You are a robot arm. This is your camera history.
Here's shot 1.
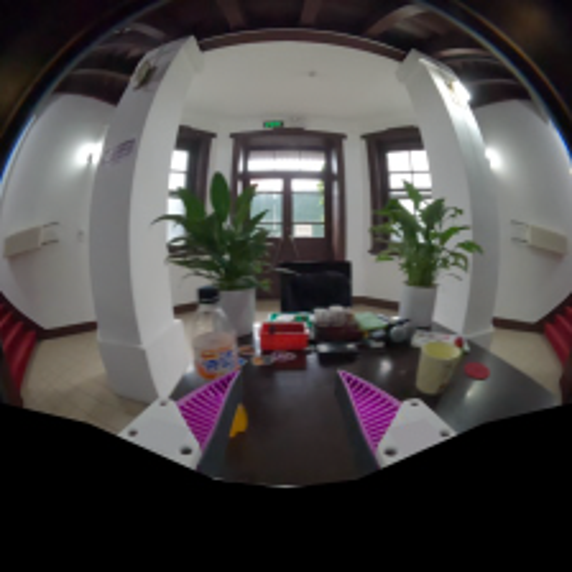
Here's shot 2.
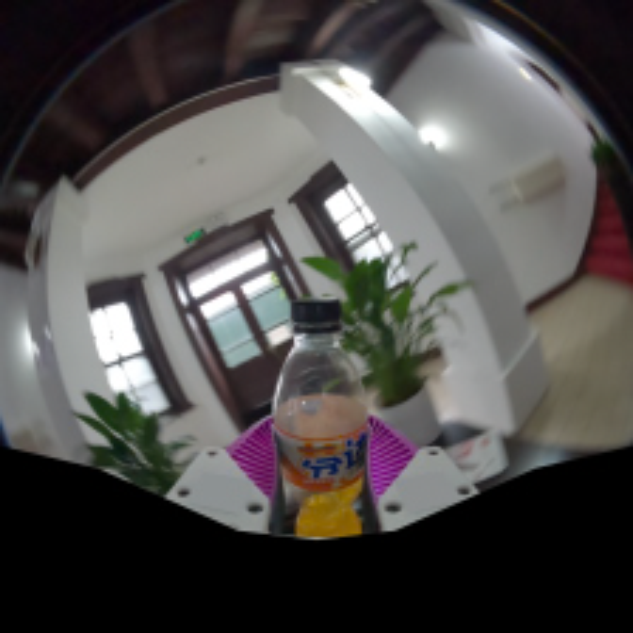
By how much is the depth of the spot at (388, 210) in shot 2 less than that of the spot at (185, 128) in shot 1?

136.0 cm.

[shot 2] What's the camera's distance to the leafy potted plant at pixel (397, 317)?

53.2 cm.

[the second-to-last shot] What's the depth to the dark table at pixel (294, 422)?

33.6 cm.

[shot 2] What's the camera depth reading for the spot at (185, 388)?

309.5 cm.

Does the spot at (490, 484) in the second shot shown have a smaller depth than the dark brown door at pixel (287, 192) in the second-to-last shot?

Yes.

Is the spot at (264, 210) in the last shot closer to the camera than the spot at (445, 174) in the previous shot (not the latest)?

No.

